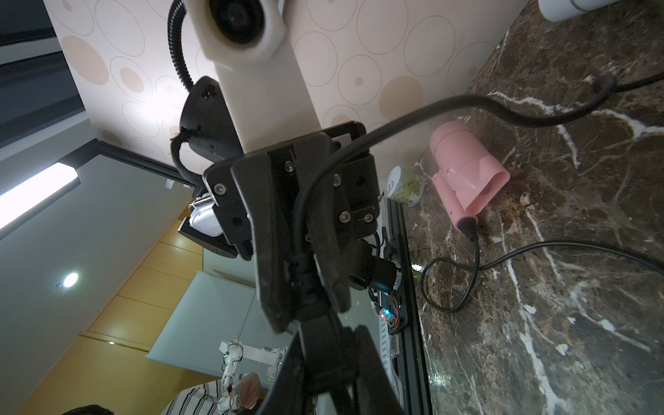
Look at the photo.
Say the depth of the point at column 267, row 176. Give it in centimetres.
Approximately 10.5 cm
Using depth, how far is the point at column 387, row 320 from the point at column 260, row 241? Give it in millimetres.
Approximately 424 mm
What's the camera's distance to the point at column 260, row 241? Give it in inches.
Approximately 3.2 in
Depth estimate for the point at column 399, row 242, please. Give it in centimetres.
Approximately 53.1 cm
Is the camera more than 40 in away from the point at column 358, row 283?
No
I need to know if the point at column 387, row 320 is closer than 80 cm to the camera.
Yes
